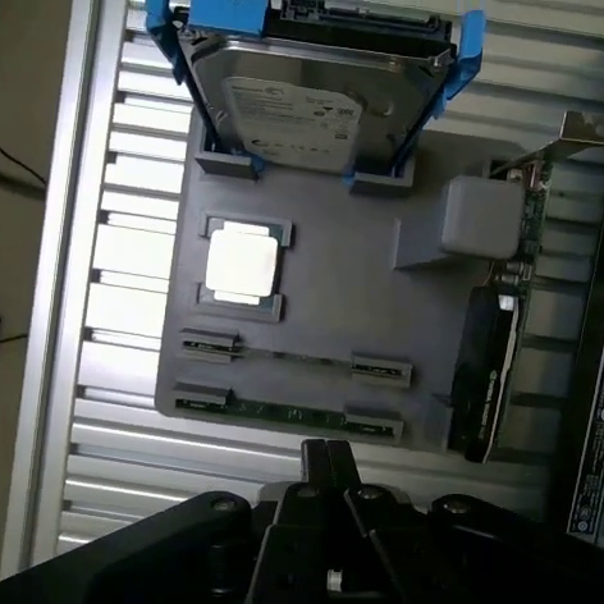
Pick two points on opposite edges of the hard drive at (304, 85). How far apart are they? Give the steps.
Actual size ≈ 11.2 cm
Edges: (176, 76), (451, 96)
Size in the image = √((451 - 176)² + (96 - 76)²) = 276 px
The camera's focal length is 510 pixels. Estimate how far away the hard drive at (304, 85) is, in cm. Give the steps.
Depth = focal length × actual size / size in the image = 510 × 11.2 / 276 = 20.7 cm
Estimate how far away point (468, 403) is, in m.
0.27
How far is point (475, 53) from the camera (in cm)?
16.5
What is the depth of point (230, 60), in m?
0.19
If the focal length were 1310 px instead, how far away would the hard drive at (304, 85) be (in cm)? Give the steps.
Depth = focal length × actual size / size in the image = 1310 × 11.2 / 276 = 53.2 cm
